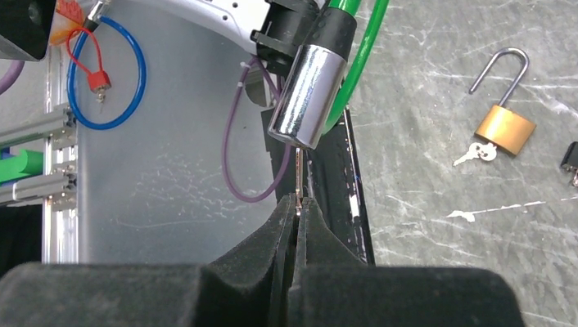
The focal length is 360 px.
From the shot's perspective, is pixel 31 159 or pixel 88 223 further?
pixel 31 159

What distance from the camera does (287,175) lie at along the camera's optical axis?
1.729 feet

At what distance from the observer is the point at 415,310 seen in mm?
30

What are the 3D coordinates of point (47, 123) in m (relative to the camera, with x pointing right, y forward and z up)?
(-0.449, 0.688, 0.076)

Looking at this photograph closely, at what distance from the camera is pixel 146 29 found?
0.666 metres

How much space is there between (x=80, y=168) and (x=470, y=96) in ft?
2.193

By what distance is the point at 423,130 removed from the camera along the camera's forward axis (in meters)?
0.472

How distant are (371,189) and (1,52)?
0.411 m

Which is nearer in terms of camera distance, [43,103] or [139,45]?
[139,45]

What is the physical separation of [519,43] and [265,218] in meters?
0.423

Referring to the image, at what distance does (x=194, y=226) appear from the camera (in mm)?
570

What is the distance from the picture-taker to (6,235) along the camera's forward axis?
0.889m

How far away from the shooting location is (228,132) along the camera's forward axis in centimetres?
57.3

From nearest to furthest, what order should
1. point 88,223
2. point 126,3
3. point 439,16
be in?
point 439,16 < point 88,223 < point 126,3

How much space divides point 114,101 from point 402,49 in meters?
0.511

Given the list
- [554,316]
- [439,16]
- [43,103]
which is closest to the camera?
[554,316]

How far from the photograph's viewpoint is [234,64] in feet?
1.927

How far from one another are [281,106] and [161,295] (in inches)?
4.67

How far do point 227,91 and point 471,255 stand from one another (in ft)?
1.416

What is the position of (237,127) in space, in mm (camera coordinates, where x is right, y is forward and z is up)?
(-81, 569, 56)

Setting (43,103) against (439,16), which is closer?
(439,16)

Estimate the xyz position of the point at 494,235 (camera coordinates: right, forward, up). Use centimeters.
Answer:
(25.6, 42.4, -8.9)

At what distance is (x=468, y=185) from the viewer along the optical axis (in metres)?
0.442
